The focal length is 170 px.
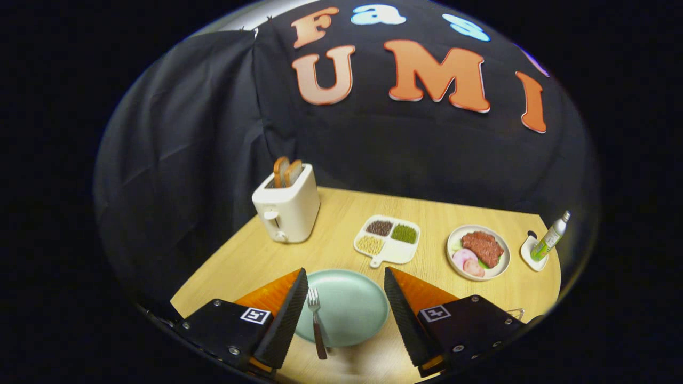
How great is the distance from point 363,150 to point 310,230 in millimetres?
376

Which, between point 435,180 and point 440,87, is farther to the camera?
point 435,180

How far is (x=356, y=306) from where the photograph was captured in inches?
11.57

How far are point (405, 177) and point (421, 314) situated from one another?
1.991 ft

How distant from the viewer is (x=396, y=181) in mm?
649

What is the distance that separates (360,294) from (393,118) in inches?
22.54

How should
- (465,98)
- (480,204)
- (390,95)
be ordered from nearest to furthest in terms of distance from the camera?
(465,98) < (390,95) < (480,204)

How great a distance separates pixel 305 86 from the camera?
52.4 cm

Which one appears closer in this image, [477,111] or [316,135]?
[477,111]

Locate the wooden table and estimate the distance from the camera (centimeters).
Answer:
[251, 256], 44.0 centimeters

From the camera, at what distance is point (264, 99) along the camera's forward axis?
591 mm

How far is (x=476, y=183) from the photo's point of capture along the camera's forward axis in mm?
498

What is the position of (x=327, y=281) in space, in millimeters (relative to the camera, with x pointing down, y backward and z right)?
(214, -356, -43)

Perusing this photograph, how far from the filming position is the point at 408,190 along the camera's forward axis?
2.127ft

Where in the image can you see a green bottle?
[550,237]

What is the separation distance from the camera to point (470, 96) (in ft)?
1.062

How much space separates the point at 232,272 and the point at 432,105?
812mm

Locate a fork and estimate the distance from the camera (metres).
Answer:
[317, 320], 0.266 metres

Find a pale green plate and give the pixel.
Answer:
[355, 309]

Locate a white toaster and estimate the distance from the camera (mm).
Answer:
[285, 205], 394 mm

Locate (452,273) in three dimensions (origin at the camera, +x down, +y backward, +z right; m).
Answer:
(0.208, -0.330, 0.258)

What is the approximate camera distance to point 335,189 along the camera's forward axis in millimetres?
812
